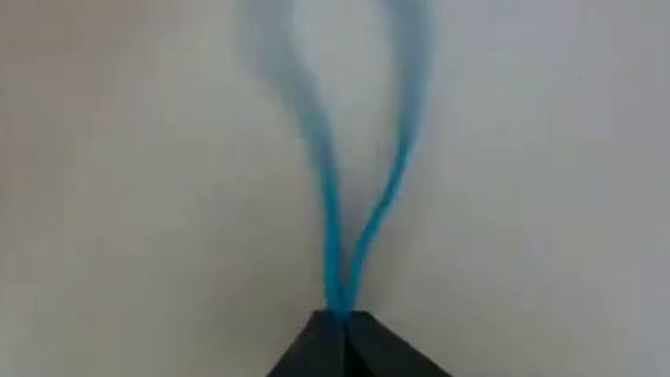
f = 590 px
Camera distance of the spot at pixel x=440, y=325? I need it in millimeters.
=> about 108 millimeters
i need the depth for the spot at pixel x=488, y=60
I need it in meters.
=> about 0.114 meters
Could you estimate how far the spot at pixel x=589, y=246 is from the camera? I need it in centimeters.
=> about 11.2 centimeters
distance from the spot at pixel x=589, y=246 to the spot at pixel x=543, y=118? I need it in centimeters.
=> about 2.5 centimeters
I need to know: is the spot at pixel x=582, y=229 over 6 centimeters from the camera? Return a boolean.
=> true
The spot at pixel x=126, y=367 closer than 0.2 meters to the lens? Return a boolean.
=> true
